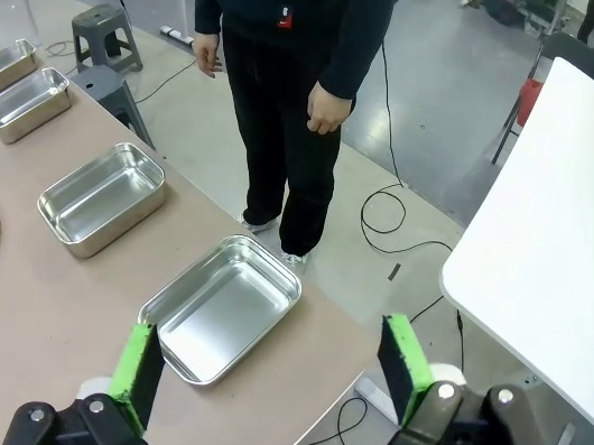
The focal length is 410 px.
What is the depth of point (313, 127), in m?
0.873
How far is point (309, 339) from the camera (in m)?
0.504
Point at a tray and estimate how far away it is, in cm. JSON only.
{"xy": [217, 309], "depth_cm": 52.5}
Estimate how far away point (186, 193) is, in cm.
64.5
